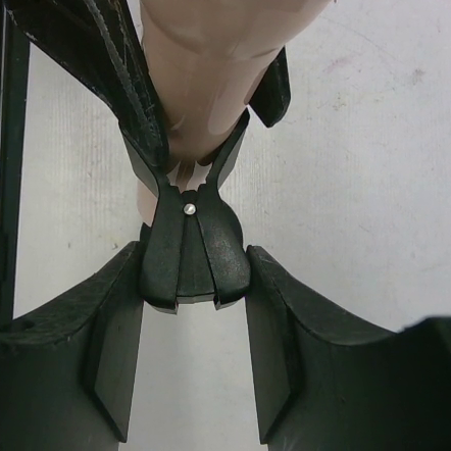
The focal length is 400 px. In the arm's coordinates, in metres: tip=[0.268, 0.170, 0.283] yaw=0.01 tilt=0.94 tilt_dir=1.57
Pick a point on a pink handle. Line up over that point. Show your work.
Pink handle: at (205, 72)
Spot straight below the gripper: (195, 255)
Offset right in the picture ≈ 0.001 m
Offset up in the picture ≈ 0.045 m
Picture right, in the arm's axes = (cos(yaw), sin(yaw)) = (cos(0.01), sin(0.01)) = (1.000, 0.010)
Picture up, in the arm's axes = (-sin(yaw), cos(yaw)) = (-0.010, 1.000)
Move = offset right × picture right + offset up × picture up = 0.001 × (1.000, 0.010) + 0.045 × (-0.010, 1.000) = (0.001, 0.045) m
Goal = tip + move = (0.268, 0.170) + (0.001, 0.045) = (0.269, 0.215) m
Length of the move = √(0.001² + 0.045²) = 0.045 m
Lined up before moving (within 0.02 m)? 0.045 ≥ 0.02, so no
